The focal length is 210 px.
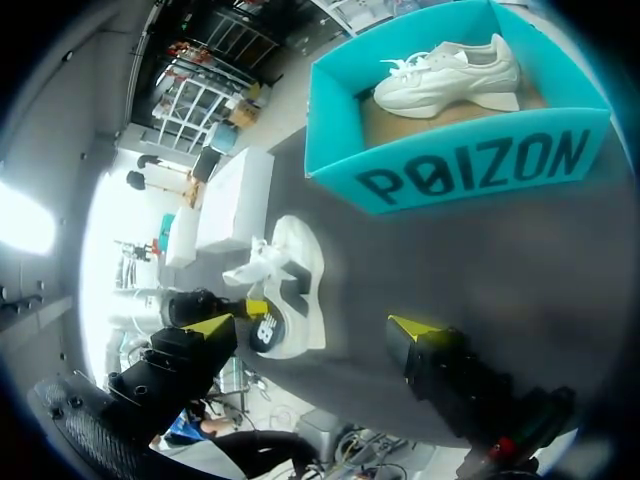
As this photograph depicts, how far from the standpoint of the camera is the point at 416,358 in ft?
0.226

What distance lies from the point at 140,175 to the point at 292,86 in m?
3.425

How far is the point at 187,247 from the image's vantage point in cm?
107.7

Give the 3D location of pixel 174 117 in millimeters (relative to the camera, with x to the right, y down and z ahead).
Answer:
(-2585, -2298, 2791)

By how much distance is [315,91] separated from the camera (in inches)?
11.36

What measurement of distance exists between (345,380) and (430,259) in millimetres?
258

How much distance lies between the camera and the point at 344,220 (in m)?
0.395

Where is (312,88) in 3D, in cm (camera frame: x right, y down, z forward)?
(-0.2, -25.4, 28.5)

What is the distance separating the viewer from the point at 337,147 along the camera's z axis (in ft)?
0.997

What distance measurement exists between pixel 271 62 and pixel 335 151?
4.866 metres

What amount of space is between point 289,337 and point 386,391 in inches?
7.46

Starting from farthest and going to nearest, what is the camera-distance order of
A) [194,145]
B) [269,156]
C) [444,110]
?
[194,145], [269,156], [444,110]

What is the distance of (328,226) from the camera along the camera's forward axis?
1.378ft

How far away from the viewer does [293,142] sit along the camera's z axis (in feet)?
1.876

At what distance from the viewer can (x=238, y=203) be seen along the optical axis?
1.721ft

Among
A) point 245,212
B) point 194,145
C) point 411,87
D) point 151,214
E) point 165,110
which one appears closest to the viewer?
point 411,87

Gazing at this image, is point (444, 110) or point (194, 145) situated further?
point (194, 145)

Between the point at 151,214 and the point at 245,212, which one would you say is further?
the point at 151,214

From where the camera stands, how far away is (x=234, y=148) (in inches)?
126.00

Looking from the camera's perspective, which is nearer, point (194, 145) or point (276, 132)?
point (276, 132)

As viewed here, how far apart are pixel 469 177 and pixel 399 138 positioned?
7.03 inches

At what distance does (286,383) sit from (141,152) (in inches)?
202.38

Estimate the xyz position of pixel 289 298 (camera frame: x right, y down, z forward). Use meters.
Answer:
(-0.041, 0.098, 0.350)
